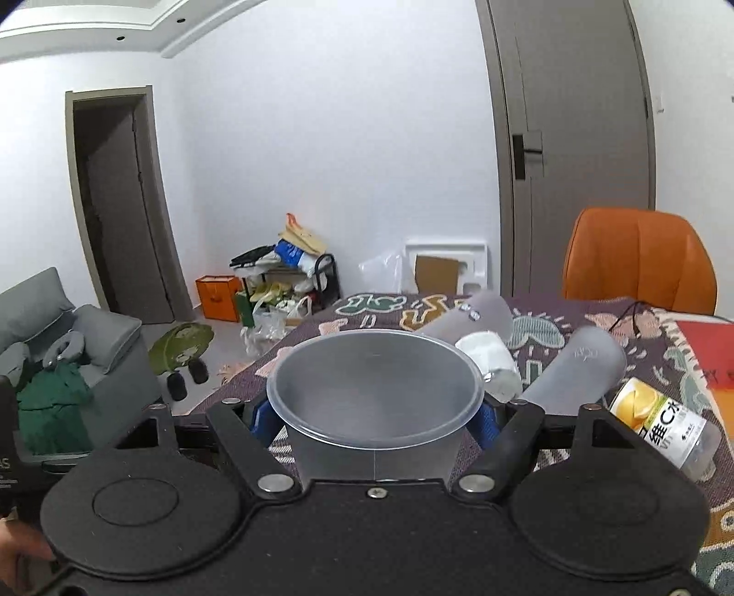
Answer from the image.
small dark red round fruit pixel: Not found.
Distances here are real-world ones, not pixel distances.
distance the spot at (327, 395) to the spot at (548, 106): 172 cm.
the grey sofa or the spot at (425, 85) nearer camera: The grey sofa.
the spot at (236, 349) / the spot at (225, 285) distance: 54 cm.
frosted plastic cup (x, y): (374, 394)
